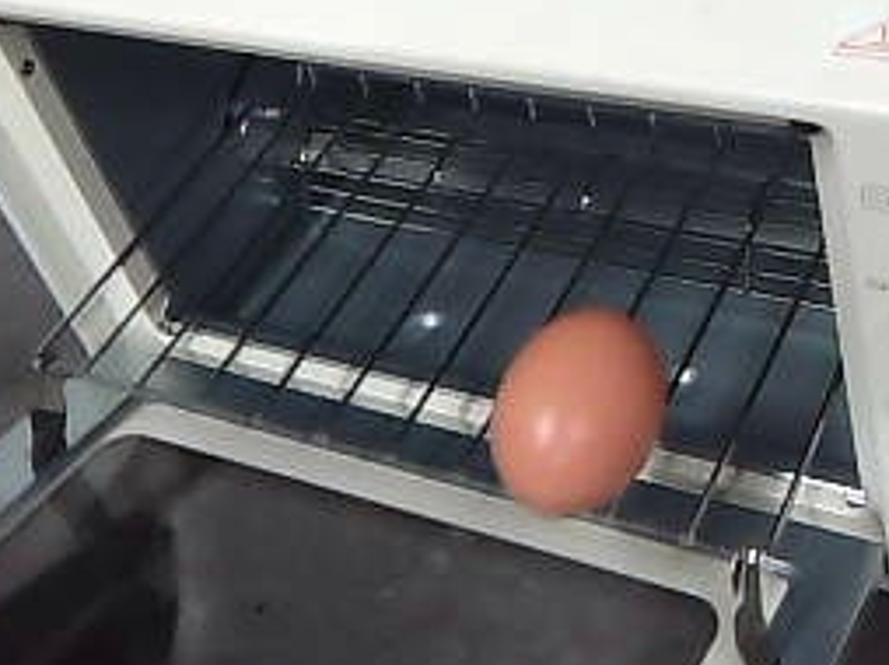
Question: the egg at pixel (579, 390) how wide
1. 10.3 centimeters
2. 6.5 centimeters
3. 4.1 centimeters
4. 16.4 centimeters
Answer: 3.

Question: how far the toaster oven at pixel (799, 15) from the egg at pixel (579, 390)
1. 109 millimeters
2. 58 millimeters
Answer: 1.

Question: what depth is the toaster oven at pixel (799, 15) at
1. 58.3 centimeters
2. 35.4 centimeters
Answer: 2.

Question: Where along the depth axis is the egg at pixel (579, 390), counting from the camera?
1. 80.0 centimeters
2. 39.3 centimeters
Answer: 2.

